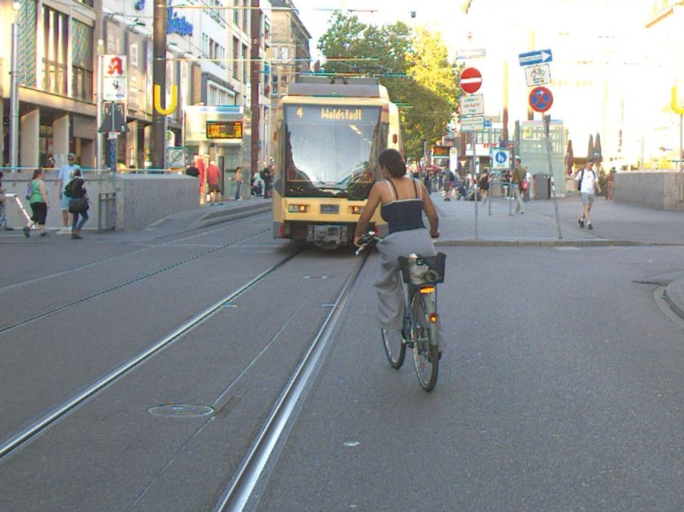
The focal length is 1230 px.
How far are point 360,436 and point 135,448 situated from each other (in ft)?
4.26

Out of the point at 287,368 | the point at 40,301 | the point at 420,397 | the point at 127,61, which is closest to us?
the point at 420,397

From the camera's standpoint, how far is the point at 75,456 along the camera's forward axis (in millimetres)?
7069

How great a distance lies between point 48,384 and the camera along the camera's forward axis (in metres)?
9.45

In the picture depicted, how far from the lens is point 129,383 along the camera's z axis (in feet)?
31.4

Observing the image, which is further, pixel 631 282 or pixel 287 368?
pixel 631 282

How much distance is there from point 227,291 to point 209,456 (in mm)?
10079

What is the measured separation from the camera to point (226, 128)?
5643 centimetres

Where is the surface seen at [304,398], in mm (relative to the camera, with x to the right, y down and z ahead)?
(-248, 946, 8734)

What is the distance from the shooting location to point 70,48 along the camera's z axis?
54656 millimetres

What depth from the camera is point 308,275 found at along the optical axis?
64.1ft

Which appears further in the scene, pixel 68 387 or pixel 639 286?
pixel 639 286

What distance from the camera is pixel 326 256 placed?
24.5 meters

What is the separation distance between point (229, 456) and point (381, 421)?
3.95 ft

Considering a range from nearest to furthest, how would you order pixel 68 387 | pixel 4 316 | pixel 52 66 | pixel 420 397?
pixel 420 397, pixel 68 387, pixel 4 316, pixel 52 66

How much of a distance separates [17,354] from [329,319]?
371 centimetres

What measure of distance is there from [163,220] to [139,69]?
31.2m

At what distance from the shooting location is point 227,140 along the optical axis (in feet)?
185

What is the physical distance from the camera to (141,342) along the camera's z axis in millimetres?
11767

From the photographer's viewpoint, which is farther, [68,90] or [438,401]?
[68,90]

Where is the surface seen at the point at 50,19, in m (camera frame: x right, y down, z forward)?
(-11.96, -9.37, 51.95)

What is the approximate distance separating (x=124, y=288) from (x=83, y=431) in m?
10.1

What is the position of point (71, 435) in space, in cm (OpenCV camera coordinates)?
(-159, 101, 761)
